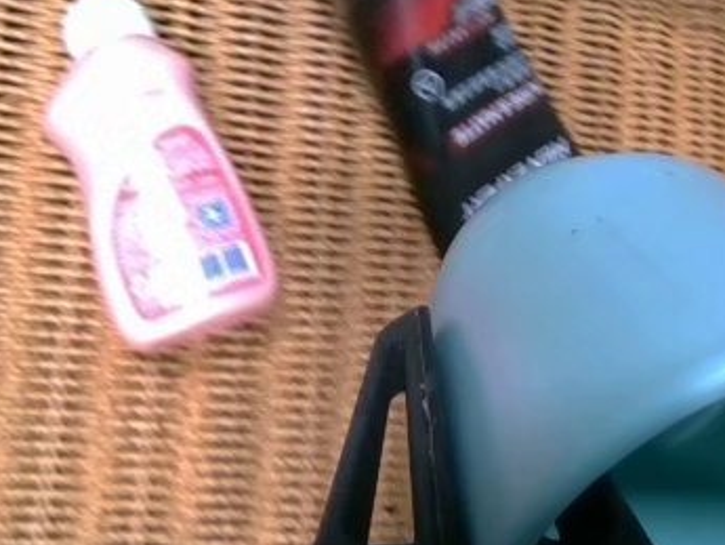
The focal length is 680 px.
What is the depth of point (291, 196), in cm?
25.5
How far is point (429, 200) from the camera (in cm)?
25.3
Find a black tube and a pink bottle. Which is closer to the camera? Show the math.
Black tube: pixel (457, 74), depth: about 23.9 cm
Pink bottle: pixel (156, 165), depth: about 21.1 cm
Depths: 21.1 < 23.9
Answer: pink bottle
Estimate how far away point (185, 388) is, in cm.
23.9
